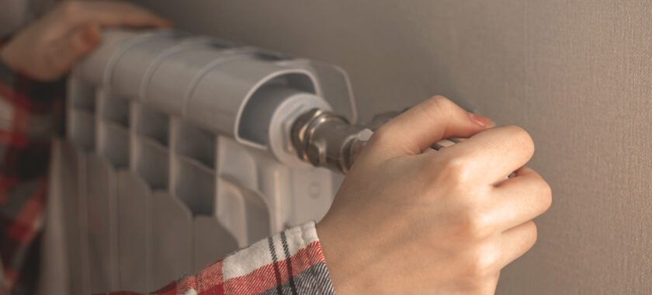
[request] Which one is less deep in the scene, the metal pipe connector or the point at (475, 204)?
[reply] the point at (475, 204)
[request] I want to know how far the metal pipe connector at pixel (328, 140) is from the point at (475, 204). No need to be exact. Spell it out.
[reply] fourteen centimetres
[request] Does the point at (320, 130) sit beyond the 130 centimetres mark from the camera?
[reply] no
